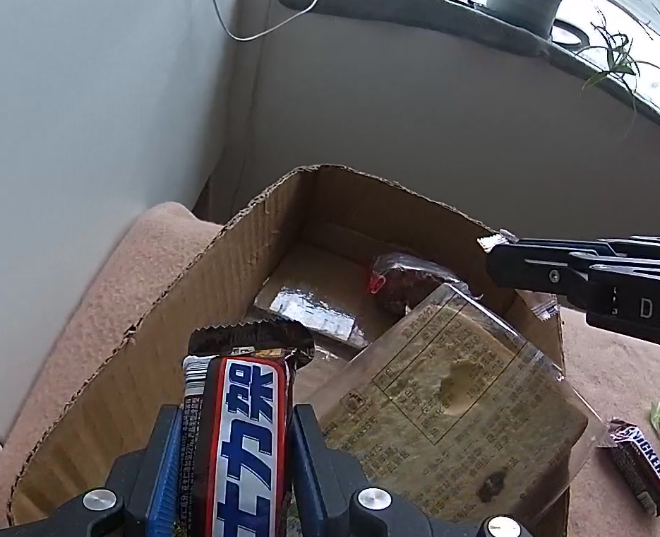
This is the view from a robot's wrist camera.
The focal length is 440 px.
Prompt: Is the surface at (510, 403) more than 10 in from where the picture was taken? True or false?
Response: False.

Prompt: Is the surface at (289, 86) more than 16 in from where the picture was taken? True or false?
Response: True.

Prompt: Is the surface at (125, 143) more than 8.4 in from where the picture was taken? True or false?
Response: True.

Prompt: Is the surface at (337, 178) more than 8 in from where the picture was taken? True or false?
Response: True.

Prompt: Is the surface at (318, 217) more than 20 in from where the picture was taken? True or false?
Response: False.

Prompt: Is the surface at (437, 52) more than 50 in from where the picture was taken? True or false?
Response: False.

